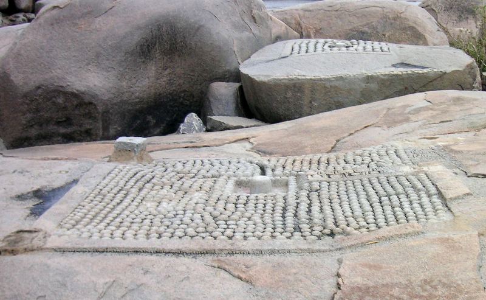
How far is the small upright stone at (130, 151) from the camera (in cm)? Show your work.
Opposite edges: (109, 158), (151, 158)
True size ≈ 20.4 cm
Size in pixels = 151 − 109 = 42 px
Focal length ≈ 600 px
Distance from the camera = focal length × true size ÷ size in pixels = 600 × 20.4 ÷ 42 = 291.4 cm
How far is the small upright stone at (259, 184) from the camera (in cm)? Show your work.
Opposite edges: (249, 184), (272, 184)
True size ≈ 9.5 cm
Size in pixels = 272 − 249 = 23 px
Distance from the camera = focal length × true size ÷ size in pixels = 600 × 9.5 ÷ 23 = 247.8 cm
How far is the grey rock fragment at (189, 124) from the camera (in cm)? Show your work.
Opposite edges: (176, 130), (206, 130)
True size ≈ 20.3 cm
Size in pixels = 206 − 176 = 30 px
Distance from the camera = focal length × true size ÷ size in pixels = 600 × 20.3 ÷ 30 = 406.0 cm
